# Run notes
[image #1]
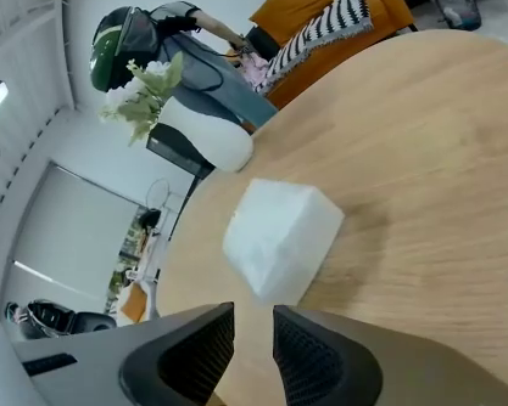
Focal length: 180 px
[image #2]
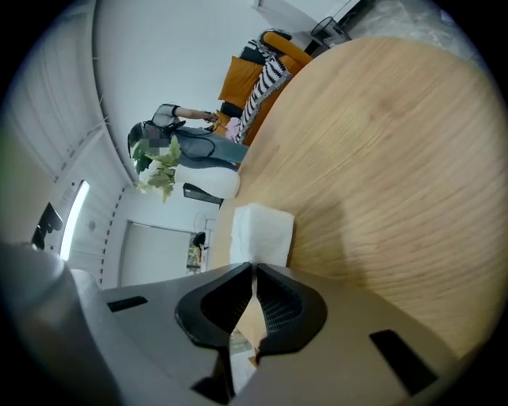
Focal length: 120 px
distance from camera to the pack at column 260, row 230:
11 cm
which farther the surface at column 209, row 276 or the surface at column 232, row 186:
the surface at column 232, row 186
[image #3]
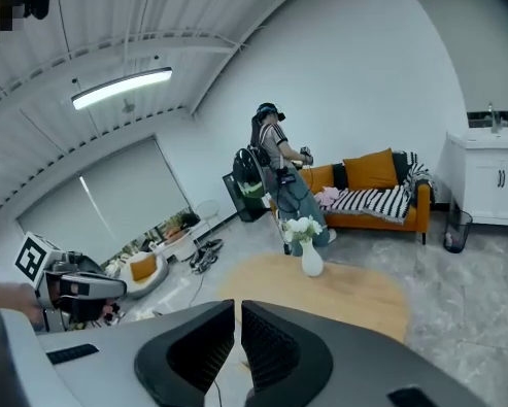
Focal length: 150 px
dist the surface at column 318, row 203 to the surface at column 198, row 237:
259 cm
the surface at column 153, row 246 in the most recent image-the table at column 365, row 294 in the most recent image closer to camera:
the table at column 365, row 294 in the most recent image
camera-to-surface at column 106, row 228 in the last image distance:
223 cm
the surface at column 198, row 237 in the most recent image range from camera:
322 cm
